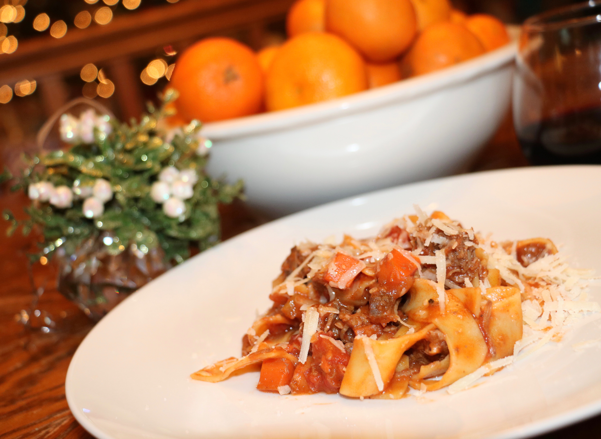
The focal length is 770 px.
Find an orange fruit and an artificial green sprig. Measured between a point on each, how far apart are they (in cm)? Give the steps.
Orange fruit: pixel (314, 71), depth: about 47.9 cm
Artificial green sprig: pixel (128, 189), depth: about 44.8 cm
Offset in the image plane: about 13.1 cm
Depth offset = 47.9 - 44.8 = 3.1 cm
Total distance = sqrt(offset in the image plane^2 + depth offset^2) = sqrt(13.1^2 + 3.1^2) = 13.5 cm
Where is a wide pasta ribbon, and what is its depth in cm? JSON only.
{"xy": [375, 363], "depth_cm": 32.9}
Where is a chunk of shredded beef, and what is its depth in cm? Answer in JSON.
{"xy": [456, 257], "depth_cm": 35.7}
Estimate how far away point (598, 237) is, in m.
0.363
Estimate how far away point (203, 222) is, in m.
0.477
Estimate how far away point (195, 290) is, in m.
0.411
